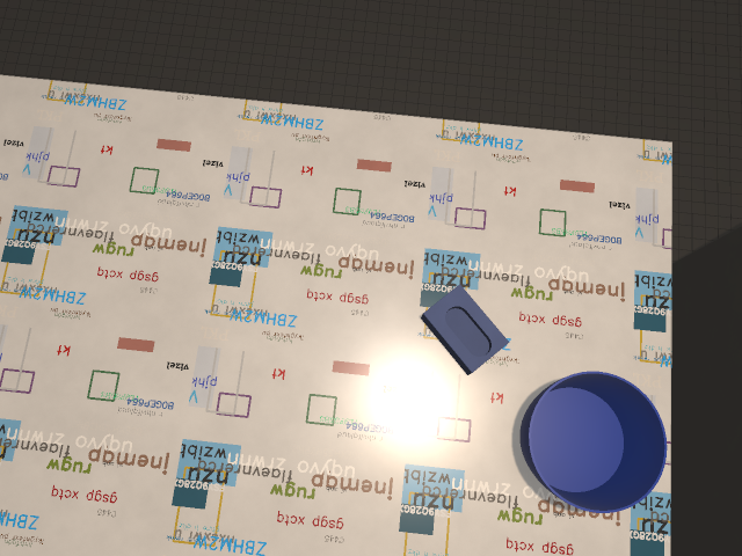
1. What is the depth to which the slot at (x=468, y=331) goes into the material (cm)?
1.3
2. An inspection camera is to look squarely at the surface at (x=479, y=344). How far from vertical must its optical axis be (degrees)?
0
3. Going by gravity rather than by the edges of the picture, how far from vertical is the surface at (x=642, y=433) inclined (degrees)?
7
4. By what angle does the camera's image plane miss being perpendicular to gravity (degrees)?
13
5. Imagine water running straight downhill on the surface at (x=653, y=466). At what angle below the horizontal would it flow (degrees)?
86
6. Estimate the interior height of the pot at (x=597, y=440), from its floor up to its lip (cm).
8.4
